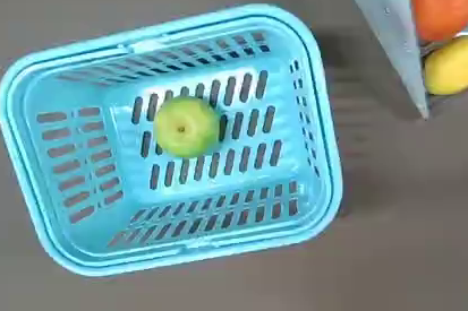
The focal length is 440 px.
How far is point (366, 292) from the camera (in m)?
0.651
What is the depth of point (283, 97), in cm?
59.0
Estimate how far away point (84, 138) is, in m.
0.540
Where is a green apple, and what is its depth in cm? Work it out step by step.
Location: (187, 127)
Edges: (153, 127), (219, 127)
Span in the image = 219 - 153 = 66 px
Real span ≈ 8.2 cm
Distance from the camera = focal length × real span / span in the image = 440 × 8.2 / 66 = 54.7 cm
